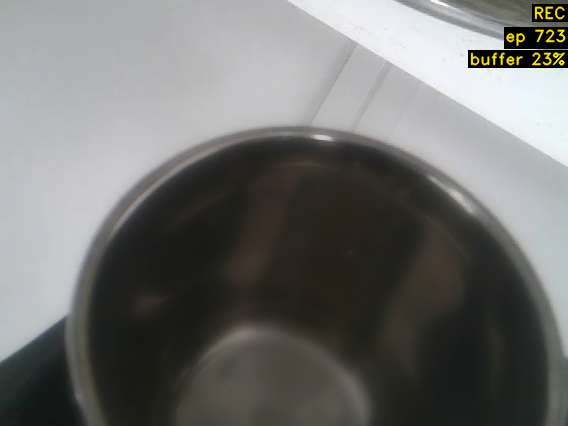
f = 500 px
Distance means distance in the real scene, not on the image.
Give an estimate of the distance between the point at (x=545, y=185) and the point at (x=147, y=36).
65.3 centimeters
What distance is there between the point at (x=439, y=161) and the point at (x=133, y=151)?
47.6 centimeters
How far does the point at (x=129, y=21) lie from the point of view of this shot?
74.1 centimeters
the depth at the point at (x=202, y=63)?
75.2 centimeters
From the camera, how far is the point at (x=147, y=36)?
74.4 centimeters
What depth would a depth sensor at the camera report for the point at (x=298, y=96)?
77.8 centimeters
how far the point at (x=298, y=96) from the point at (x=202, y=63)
15.7 centimeters
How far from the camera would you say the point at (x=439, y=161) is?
80.0 centimeters
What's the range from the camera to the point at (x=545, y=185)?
79.0 centimeters
